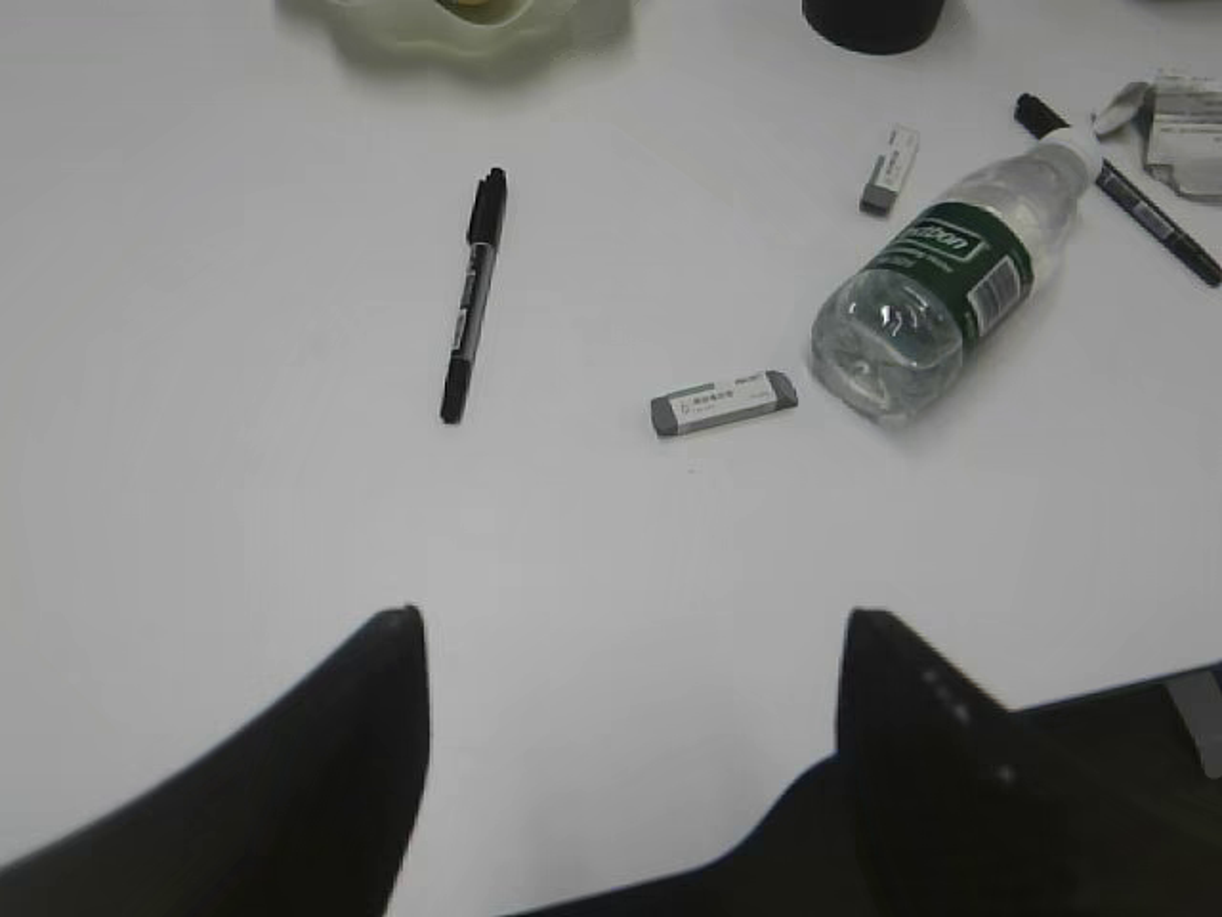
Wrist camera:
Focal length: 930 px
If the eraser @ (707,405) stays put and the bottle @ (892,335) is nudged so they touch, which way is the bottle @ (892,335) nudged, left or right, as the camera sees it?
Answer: Left
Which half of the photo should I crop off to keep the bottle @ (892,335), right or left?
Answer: Left
